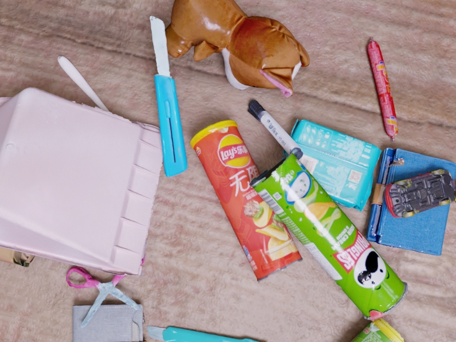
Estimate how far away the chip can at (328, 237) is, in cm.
64.7
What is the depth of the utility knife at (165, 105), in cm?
68.9
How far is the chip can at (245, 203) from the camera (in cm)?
68.9
